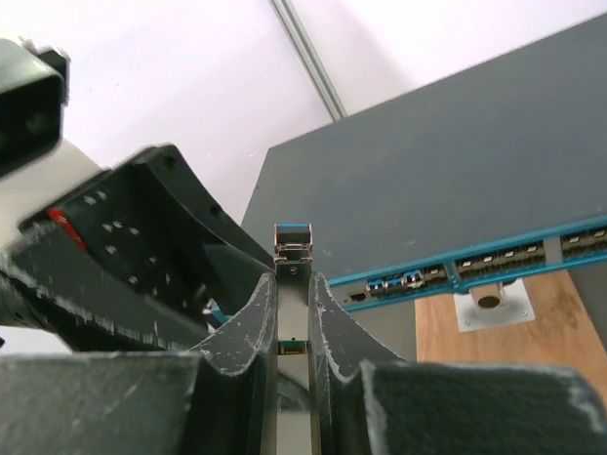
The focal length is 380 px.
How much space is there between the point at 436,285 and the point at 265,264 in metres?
0.163

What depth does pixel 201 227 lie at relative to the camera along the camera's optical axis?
0.181 m

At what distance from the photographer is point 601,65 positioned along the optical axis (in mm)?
336

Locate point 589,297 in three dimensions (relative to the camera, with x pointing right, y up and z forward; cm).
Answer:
(37.9, -9.2, 49.6)

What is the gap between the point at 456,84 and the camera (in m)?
0.438

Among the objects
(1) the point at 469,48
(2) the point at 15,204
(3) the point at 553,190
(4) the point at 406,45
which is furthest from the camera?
(4) the point at 406,45

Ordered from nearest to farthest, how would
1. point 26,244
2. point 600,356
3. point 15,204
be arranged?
point 26,244 < point 15,204 < point 600,356

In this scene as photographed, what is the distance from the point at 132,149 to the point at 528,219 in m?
0.708

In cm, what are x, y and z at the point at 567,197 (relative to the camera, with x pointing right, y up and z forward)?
(17.7, 2.0, 25.2)

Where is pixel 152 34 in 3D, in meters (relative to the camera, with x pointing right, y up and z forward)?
(-0.284, 0.363, 0.718)

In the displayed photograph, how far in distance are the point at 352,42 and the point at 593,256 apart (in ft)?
2.112

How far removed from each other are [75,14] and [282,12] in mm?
391

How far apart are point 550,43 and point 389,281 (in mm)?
334

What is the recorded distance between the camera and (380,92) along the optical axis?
80.1 centimetres

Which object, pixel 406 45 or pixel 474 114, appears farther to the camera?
pixel 406 45

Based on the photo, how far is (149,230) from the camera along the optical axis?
180mm

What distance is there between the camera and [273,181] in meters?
0.481

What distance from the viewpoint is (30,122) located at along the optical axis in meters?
0.148

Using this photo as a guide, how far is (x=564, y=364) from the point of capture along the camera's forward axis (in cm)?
44.5

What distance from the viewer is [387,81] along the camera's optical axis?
76.2 cm

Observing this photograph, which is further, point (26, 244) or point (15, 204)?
point (15, 204)

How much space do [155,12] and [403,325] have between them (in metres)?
0.718
